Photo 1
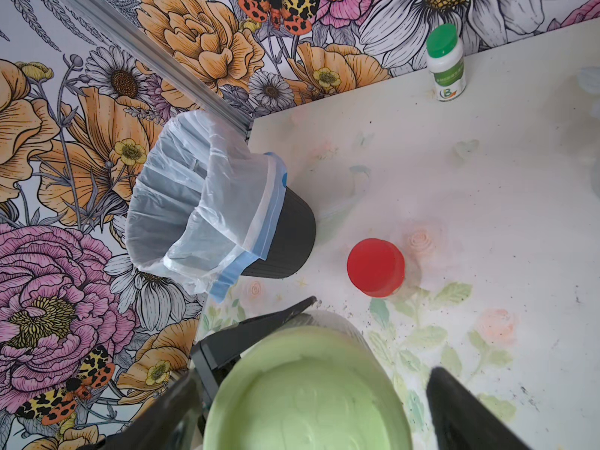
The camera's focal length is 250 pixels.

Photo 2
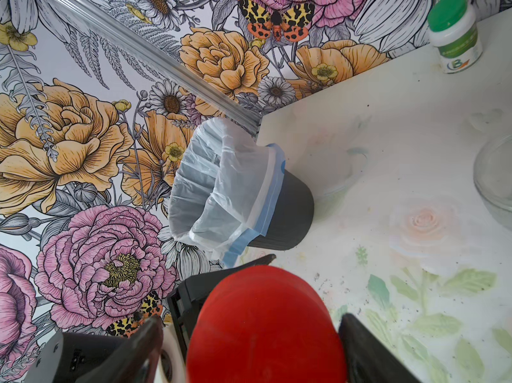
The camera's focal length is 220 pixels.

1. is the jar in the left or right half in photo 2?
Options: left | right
right
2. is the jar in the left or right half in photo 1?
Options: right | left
right
